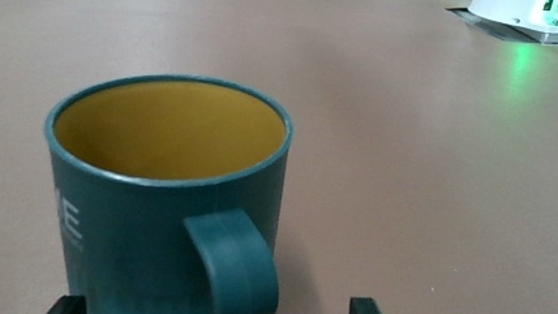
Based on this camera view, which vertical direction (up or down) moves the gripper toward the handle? up
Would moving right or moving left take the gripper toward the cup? left
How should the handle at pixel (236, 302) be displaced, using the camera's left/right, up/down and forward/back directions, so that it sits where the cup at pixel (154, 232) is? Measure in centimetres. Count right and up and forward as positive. -2.3, 1.5, 1.2
